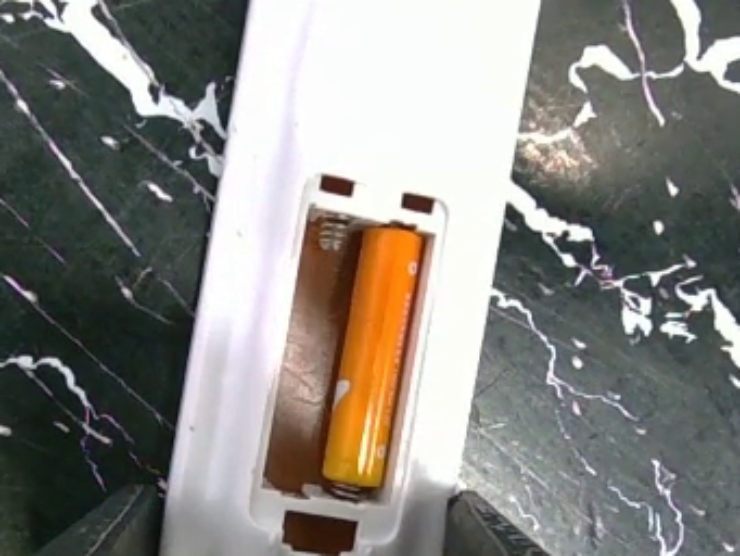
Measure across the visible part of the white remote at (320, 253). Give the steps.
Physical size ≈ 4.7 cm
Endpoints: (211, 235), (491, 282)
Apparent size = √((491 − 211)² + (282 − 235)²) = 284 px
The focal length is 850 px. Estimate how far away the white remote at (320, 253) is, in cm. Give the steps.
Depth = focal length × physical size ÷ apparent size = 850 × 4.7 ÷ 284 = 14.1 cm
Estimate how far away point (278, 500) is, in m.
0.140
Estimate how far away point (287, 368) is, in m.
0.143
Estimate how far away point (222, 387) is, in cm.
13.9
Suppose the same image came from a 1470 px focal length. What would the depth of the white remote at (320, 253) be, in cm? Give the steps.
Depth = focal length × physical size ÷ apparent size = 1470 × 4.7 ÷ 284 = 24.3 cm
